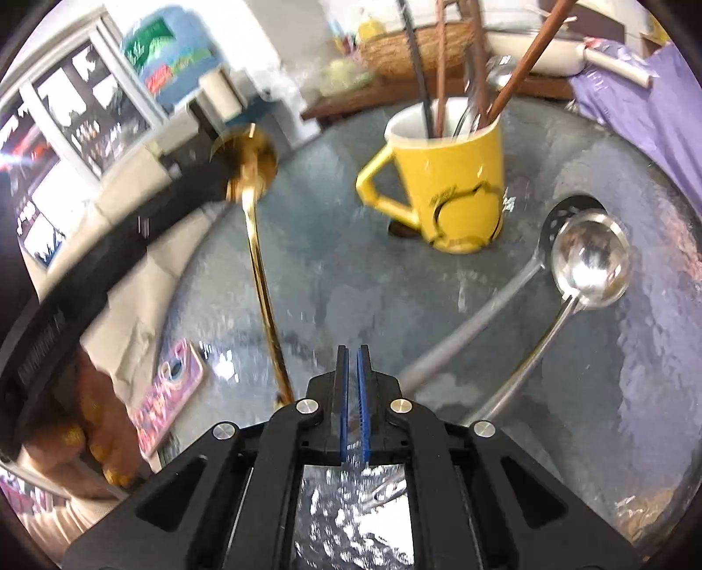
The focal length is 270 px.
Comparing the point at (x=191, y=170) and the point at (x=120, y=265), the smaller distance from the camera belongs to the point at (x=120, y=265).
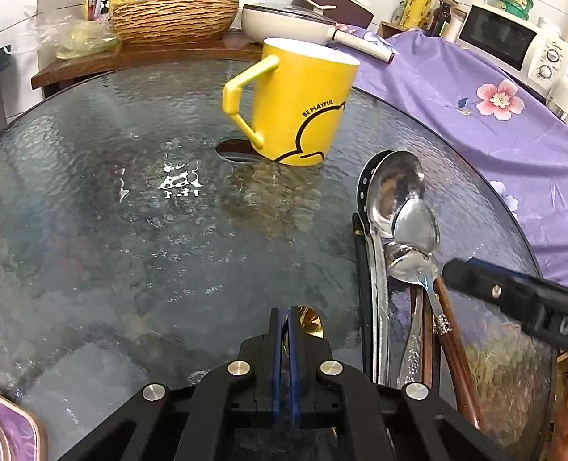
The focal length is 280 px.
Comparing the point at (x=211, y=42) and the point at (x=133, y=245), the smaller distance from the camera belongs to the point at (x=133, y=245).
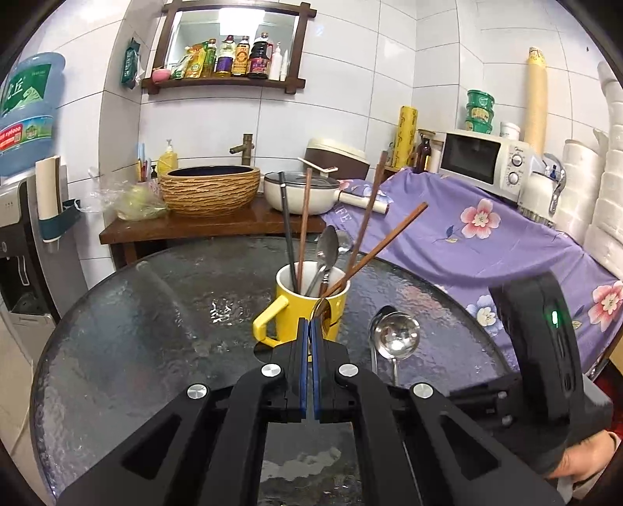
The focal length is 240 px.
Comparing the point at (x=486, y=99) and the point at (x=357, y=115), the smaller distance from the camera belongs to the point at (x=486, y=99).
